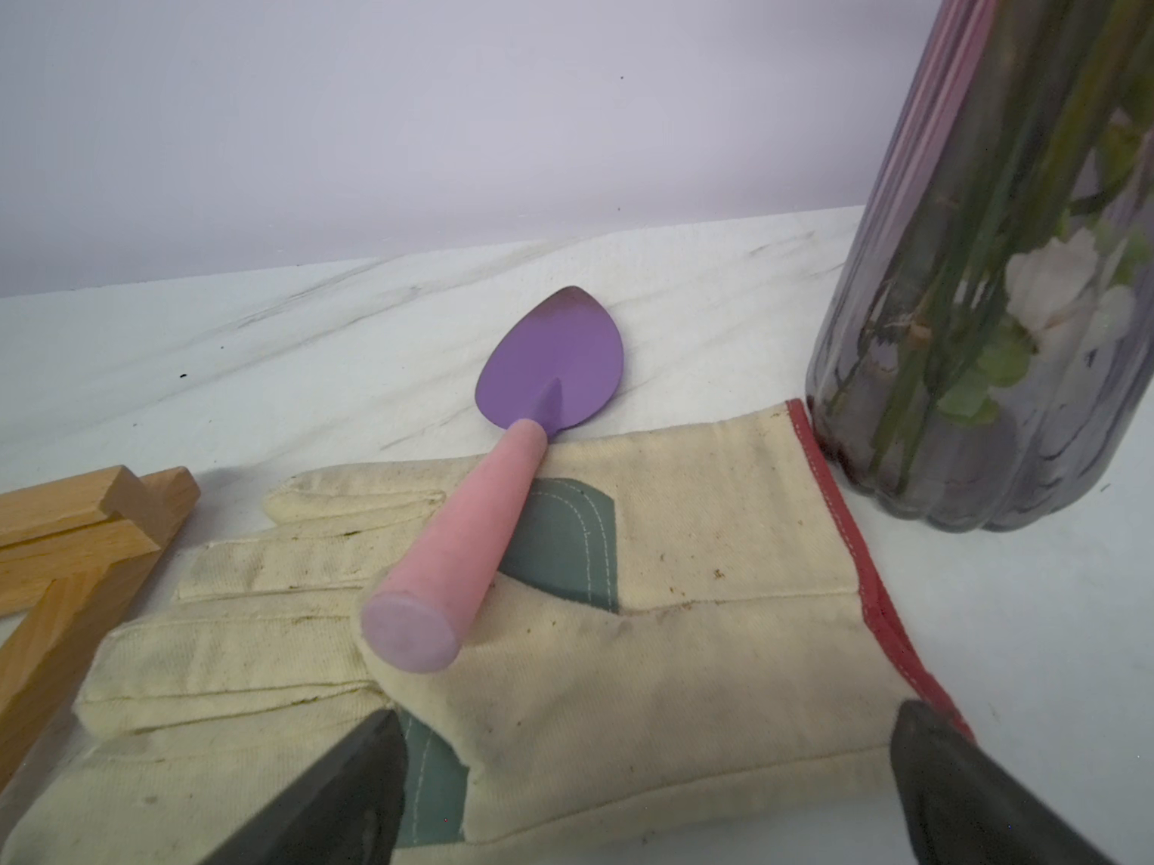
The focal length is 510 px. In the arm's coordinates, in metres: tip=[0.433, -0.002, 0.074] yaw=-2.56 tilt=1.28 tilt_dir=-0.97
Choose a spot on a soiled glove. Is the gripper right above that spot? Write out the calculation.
Soiled glove: pixel (682, 675)
Where the gripper would land: (659, 816)
Error right in the picture ≈ 0.008 m
Error up in the picture ≈ 0.029 m
Picture right, in the arm's axes = (cos(yaw), sin(yaw)) = (cos(-2.56), sin(-2.56)) = (-0.836, -0.549)
Picture up, in the arm's axes = (-sin(yaw), cos(yaw)) = (0.549, -0.836)
Move = error right × picture right + error up × picture up = 0.008 × (-0.836, -0.549) + 0.029 × (0.549, -0.836) = (0.009, -0.029) m
Goal = tip + move = (0.433, -0.002) + (0.009, -0.029) = (0.442, -0.031) m
Distance to move = √(0.009² + (-0.029)²) = 0.030 m
Lined up (within 0.02 m)? 0.030 ≥ 0.02, so no
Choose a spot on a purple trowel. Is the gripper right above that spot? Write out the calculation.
Purple trowel: pixel (552, 372)
Where the gripper would land: (659, 816)
Error right in the picture ≈ -0.049 m
Error up in the picture ≈ 0.176 m
Picture right, in the arm's axes = (cos(yaw), sin(yaw)) = (cos(-2.56), sin(-2.56)) = (-0.836, -0.549)
Picture up, in the arm's axes = (-sin(yaw), cos(yaw)) = (0.549, -0.836)
Move = error right × picture right + error up × picture up = -0.049 × (-0.836, -0.549) + 0.176 × (0.549, -0.836) = (0.138, -0.120) m
Goal = tip + move = (0.433, -0.002) + (0.138, -0.120) = (0.571, -0.122) m
Distance to move = √(0.138² + (-0.120)²) = 0.183 m
Lined up (within 0.02 m)? 0.183 ≥ 0.02, so no
